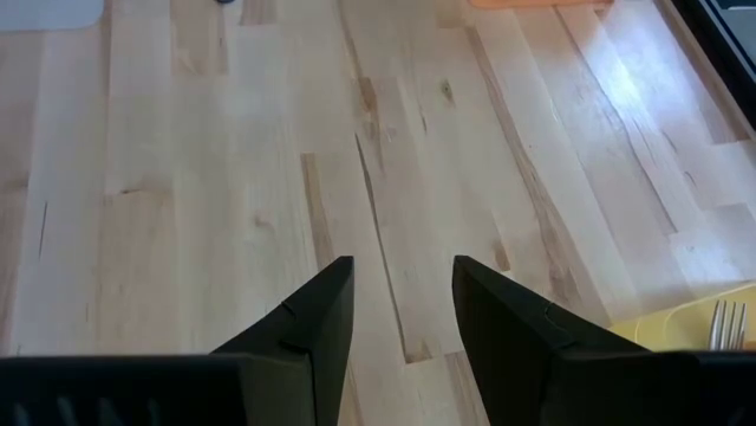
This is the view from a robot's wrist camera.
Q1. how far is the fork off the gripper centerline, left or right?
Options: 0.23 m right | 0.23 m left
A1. 0.23 m right

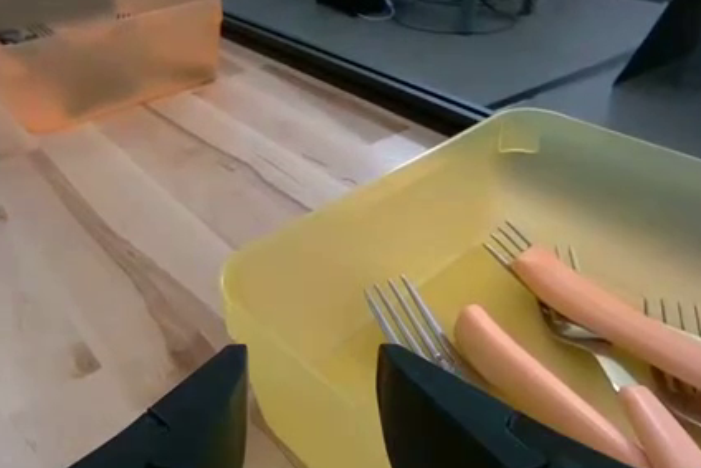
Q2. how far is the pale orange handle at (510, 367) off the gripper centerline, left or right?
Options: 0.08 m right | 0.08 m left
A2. 0.08 m right

